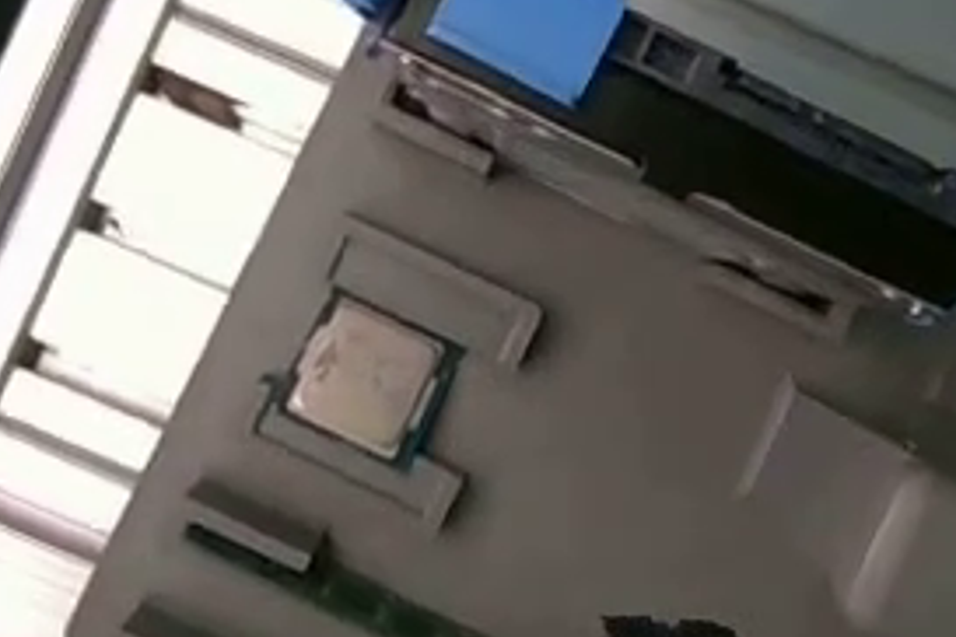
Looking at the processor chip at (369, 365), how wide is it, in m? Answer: 0.03 metres
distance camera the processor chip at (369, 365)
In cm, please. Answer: 35 centimetres
